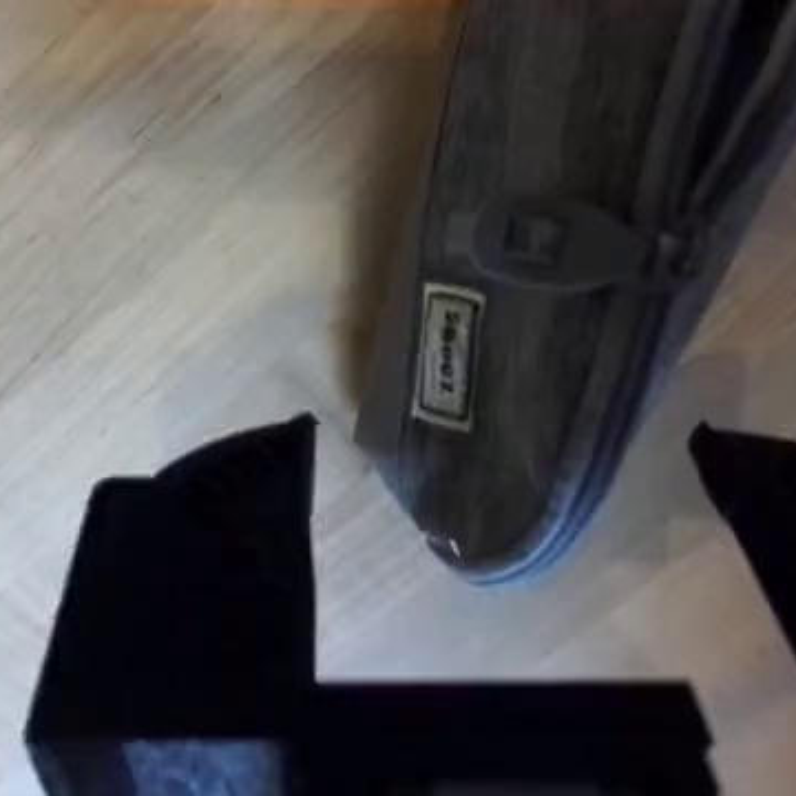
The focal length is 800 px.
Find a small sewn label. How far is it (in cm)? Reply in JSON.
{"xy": [452, 317], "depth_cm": 21.4}
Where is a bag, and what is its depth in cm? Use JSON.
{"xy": [629, 102], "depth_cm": 17.6}
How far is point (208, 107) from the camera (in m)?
0.236
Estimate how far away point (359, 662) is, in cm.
27.8
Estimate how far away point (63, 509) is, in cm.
26.2
